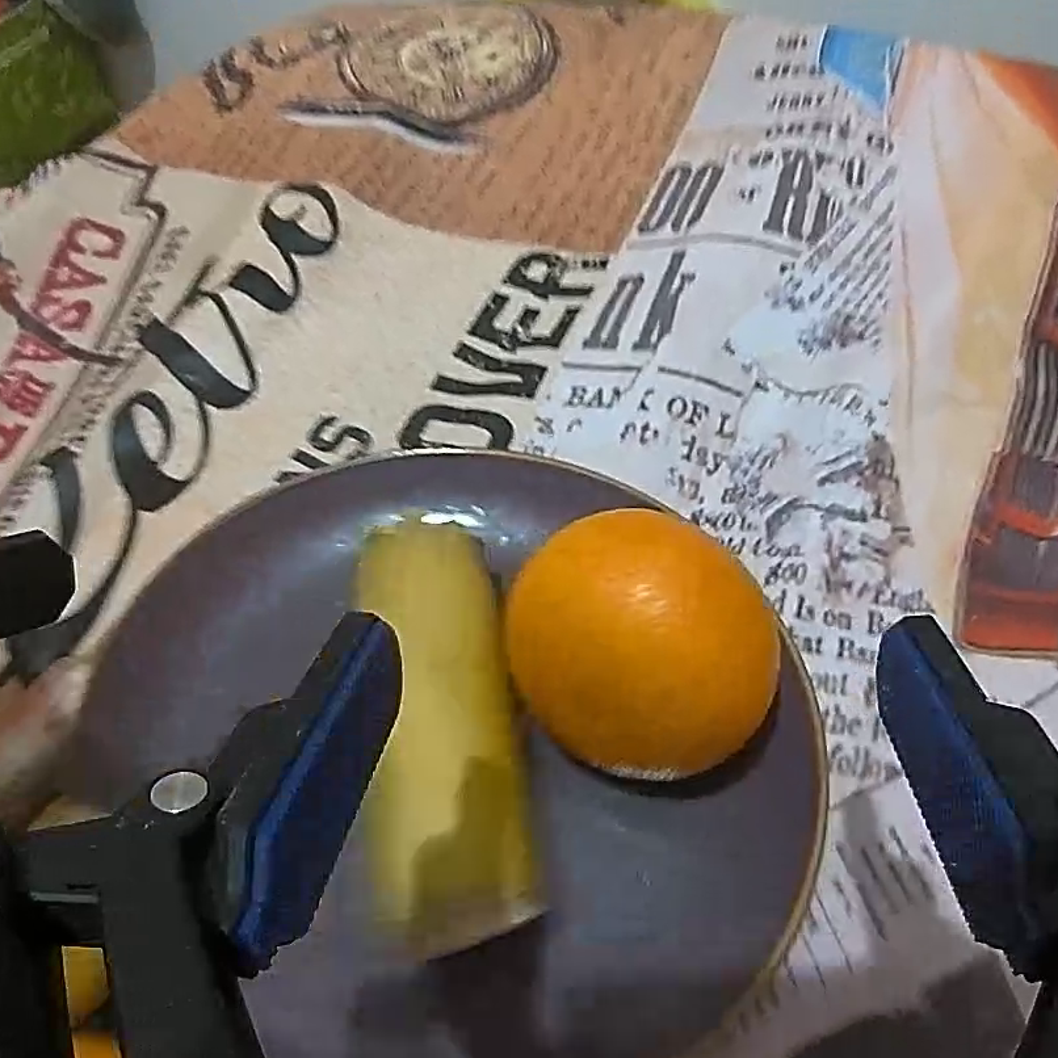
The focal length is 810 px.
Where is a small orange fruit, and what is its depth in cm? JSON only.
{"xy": [639, 634], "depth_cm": 16.6}
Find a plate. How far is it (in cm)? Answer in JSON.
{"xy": [675, 889], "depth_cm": 16.4}
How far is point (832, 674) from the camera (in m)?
0.206
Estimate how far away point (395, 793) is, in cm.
15.2
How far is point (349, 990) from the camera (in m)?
0.145
